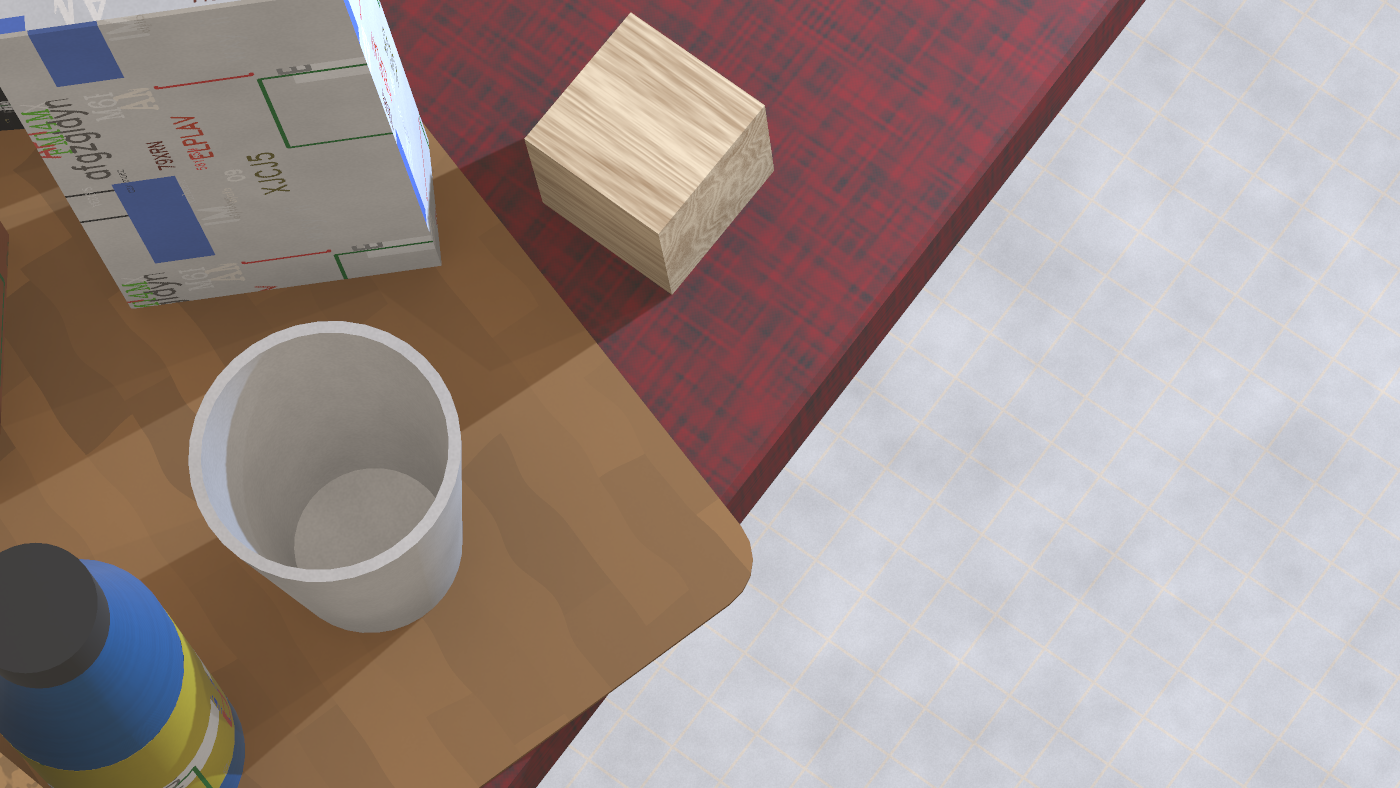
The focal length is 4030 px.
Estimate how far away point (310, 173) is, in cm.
98.8
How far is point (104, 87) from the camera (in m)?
0.927
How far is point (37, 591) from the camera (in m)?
0.892
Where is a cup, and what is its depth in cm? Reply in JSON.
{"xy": [335, 472], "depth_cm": 103.2}
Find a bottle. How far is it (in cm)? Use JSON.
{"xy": [106, 681], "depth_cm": 90.8}
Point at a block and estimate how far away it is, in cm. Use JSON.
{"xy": [651, 152], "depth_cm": 101.6}
